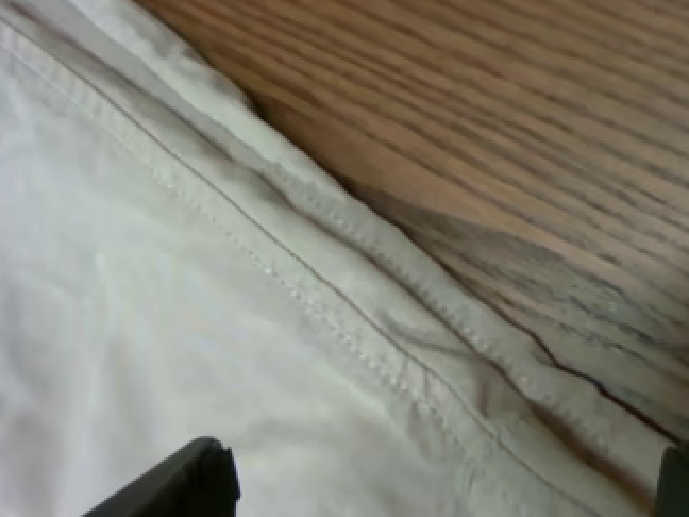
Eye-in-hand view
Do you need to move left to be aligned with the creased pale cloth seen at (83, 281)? yes
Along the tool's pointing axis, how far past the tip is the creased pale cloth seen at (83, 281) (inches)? 3.8
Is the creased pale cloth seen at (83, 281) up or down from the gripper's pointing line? down
